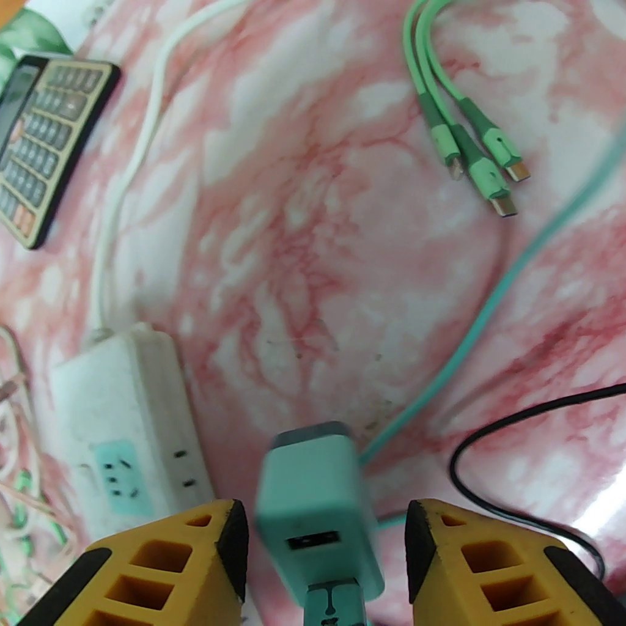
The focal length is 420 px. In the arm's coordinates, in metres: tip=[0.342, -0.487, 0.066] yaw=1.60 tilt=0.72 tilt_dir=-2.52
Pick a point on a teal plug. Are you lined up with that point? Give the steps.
Teal plug: at (314, 489)
Going straight down, the gripper lands at: (302, 505)
Error right in the image ≈ 0.004 m
Error up in the image ≈ 0.006 m
Image right, in the arm's axes = (cos(yaw), sin(yaw)) = (cos(1.60), sin(1.60)) = (-0.029, 1.000)
Image up, in the arm's axes = (-sin(yaw), cos(yaw)) = (-1.000, -0.029)
Move = error right · image right + error up · image up = 0.004 · (-0.029, 1.000) + 0.006 · (-1.000, -0.029) = (-0.006, 0.004) m
Goal = tip + move = (0.342, -0.487) + (-0.006, 0.004) = (0.336, -0.483) m
Distance to move = √((-0.006)² + 0.004²) = 0.007 m
Lined up (within 0.02 m)? 0.007 < 0.02, so yes
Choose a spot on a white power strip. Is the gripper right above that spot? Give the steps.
White power strip: at (129, 416)
Going straight down, the gripper lands at: (302, 505)
Error right in the image ≈ -0.091 m
Error up in the image ≈ 0.012 m
Image right, in the arm's axes = (cos(yaw), sin(yaw)) = (cos(1.60), sin(1.60)) = (-0.029, 1.000)
Image up, in the arm's axes = (-sin(yaw), cos(yaw)) = (-1.000, -0.029)
Move = error right · image right + error up · image up = -0.091 · (-0.029, 1.000) + 0.012 · (-1.000, -0.029) = (-0.009, -0.091) m
Goal = tip + move = (0.342, -0.487) + (-0.009, -0.091) = (0.333, -0.578) m
Distance to move = √((-0.009)² + (-0.091)²) = 0.091 m
Lined up (within 0.02 m)? 0.091 ≥ 0.02, so no
